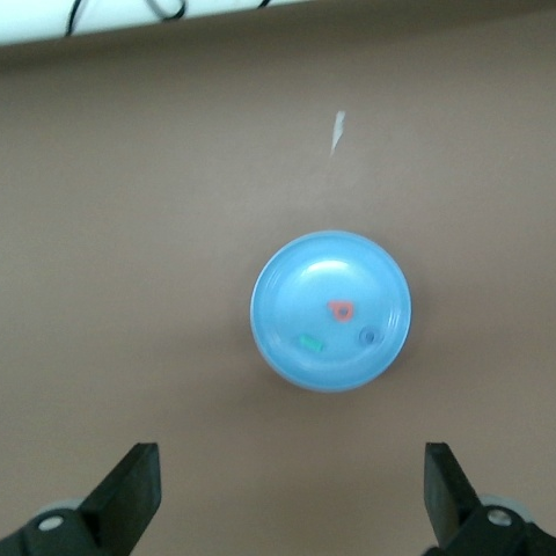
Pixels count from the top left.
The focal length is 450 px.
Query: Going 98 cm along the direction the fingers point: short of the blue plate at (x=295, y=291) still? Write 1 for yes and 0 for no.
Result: 0
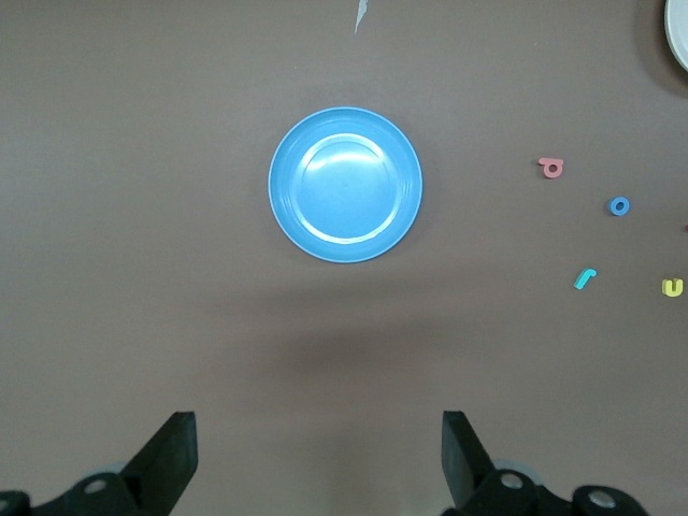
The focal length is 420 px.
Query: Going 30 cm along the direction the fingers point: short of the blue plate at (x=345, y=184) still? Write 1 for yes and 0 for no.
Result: 1
